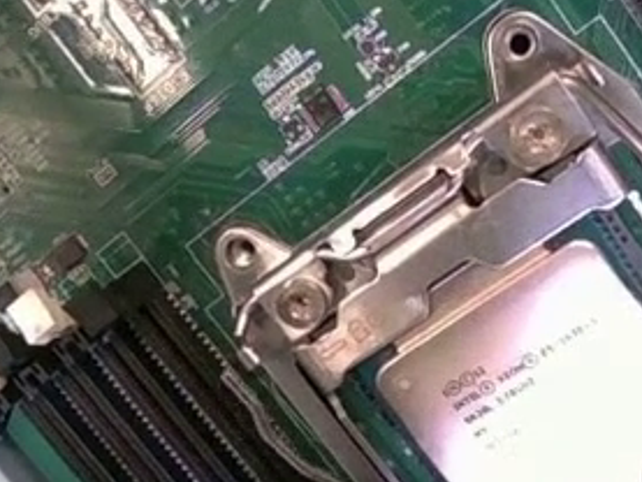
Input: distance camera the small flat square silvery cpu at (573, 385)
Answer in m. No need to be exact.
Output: ~0.14 m.
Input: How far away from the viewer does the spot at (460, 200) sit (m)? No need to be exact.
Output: ~0.14 m.
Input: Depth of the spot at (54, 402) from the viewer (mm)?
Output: ~166 mm.
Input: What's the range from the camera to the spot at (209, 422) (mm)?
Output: ~166 mm.
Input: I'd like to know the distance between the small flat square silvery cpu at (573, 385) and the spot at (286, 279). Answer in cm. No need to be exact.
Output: ~5 cm.
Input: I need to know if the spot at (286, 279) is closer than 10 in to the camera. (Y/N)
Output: Y.
